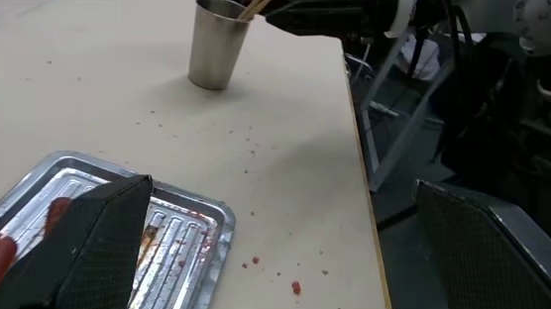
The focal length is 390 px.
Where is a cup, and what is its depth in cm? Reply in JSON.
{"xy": [219, 31], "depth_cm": 39.6}
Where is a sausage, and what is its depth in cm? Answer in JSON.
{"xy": [57, 202], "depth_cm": 24.2}
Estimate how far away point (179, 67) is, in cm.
45.4
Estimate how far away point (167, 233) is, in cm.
25.4
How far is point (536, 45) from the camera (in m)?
0.319
